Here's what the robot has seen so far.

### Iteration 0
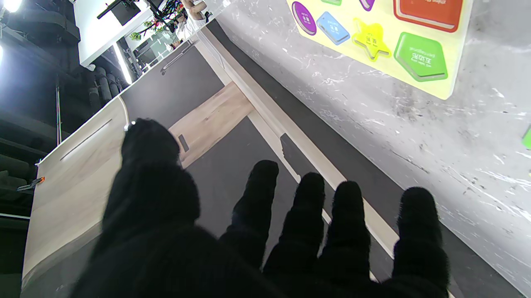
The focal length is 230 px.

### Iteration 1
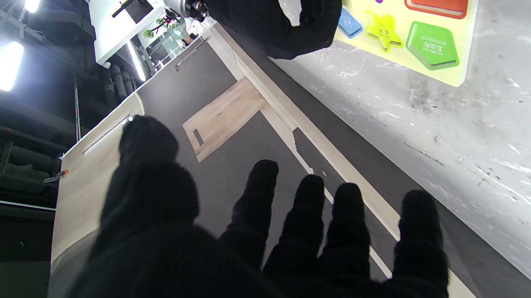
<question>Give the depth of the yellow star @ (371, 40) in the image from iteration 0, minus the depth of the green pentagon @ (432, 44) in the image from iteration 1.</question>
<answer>3.2 cm.</answer>

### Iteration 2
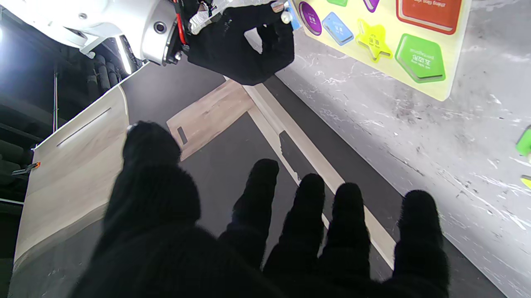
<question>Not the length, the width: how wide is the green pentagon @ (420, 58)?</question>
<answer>About 4.4 cm.</answer>

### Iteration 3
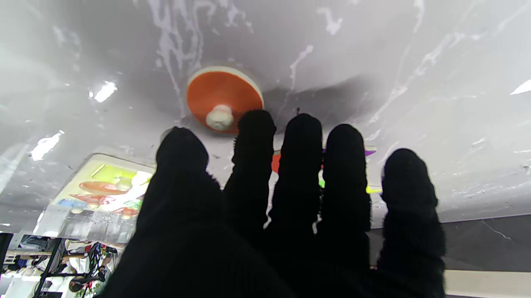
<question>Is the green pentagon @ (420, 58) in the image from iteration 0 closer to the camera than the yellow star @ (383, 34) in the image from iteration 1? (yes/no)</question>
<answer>Yes.</answer>
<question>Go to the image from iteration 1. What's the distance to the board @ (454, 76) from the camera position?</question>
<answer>About 19.5 cm.</answer>
